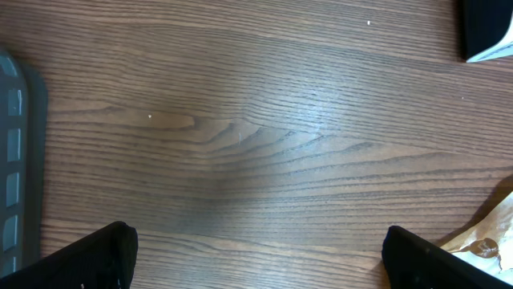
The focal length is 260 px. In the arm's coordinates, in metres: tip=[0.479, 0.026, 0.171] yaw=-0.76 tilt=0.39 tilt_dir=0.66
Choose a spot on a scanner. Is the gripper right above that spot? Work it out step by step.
Scanner: pixel (487, 29)
Spot straight below the gripper: (246, 166)
Error right in the image ≈ 0.215 m
Error up in the image ≈ 0.130 m
Image right, in the arm's axes = (cos(yaw), sin(yaw)) = (cos(-0.76), sin(-0.76)) = (0.725, -0.689)
Image up, in the arm's axes = (-sin(yaw), cos(yaw)) = (0.689, 0.725)
Move = error right × image right + error up × image up = 0.215 × (0.725, -0.689) + 0.130 × (0.689, 0.725) = (0.245, -0.054) m
Goal = tip + move = (0.479, 0.026) + (0.245, -0.054) = (0.724, -0.028) m
Distance to move = √(0.245² + (-0.054)²) = 0.251 m
Lined up (within 0.02 m)? 0.251 ≥ 0.02, so no
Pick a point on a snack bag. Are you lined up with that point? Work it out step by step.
Snack bag: pixel (489, 233)
Spot straight below the gripper: (246, 166)
Error right in the image ≈ 0.245 m
Error up in the image ≈ -0.065 m
Image right, in the arm's axes = (cos(yaw), sin(yaw)) = (cos(-0.76), sin(-0.76)) = (0.725, -0.689)
Image up, in the arm's axes = (-sin(yaw), cos(yaw)) = (0.689, 0.725)
Move = error right × image right + error up × image up = 0.245 × (0.725, -0.689) + (-0.065) × (0.689, 0.725) = (0.133, -0.216) m
Goal = tip + move = (0.479, 0.026) + (0.133, -0.216) = (0.612, -0.190) m
Distance to move = √(0.133² + (-0.216)²) = 0.254 m
Lined up (within 0.02 m)? 0.254 ≥ 0.02, so no
